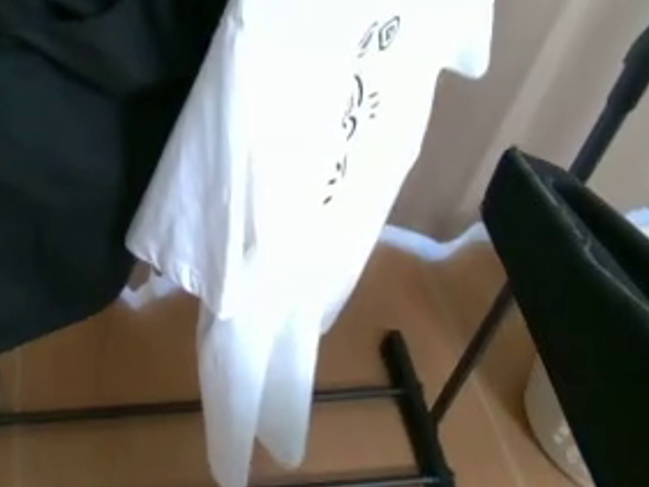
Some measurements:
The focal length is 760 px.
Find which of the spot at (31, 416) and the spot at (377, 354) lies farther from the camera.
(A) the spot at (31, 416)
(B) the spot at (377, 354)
B
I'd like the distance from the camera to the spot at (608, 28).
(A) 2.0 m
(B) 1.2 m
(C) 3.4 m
B
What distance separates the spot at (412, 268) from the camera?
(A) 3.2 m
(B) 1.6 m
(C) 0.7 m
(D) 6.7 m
B
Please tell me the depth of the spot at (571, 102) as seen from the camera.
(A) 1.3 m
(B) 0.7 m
A
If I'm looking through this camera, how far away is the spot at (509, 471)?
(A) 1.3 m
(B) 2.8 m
A
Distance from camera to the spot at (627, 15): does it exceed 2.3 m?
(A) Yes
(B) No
B
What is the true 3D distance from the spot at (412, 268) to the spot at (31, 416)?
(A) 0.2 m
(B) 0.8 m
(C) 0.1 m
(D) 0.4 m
B
